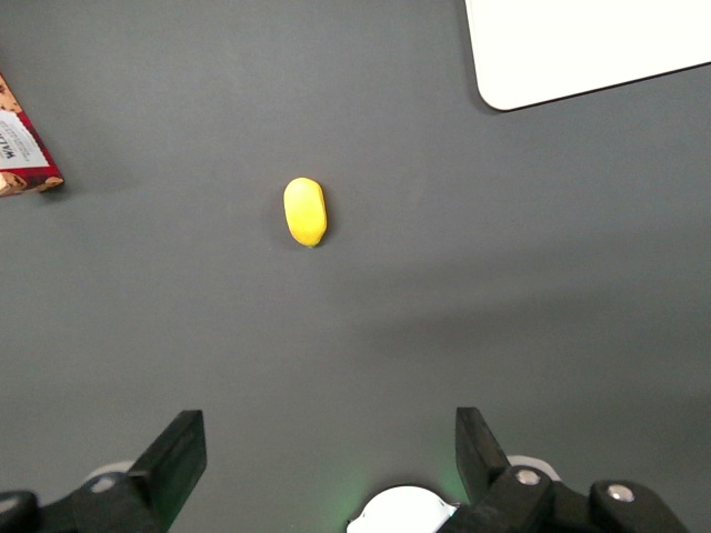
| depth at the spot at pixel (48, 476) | 0.665 m |
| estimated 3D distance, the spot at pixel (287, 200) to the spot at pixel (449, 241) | 0.217 m |
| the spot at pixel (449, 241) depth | 0.570 m |
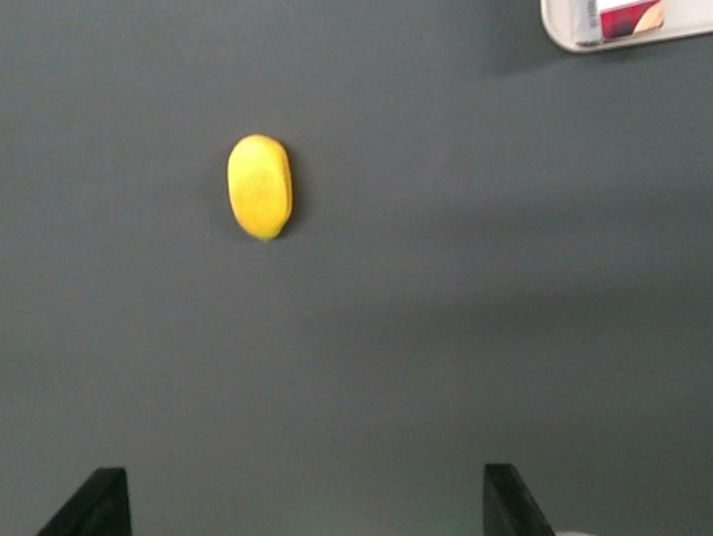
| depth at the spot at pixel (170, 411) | 0.606 m |
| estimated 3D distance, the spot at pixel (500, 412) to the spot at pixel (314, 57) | 0.372 m |
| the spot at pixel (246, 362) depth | 0.585 m |
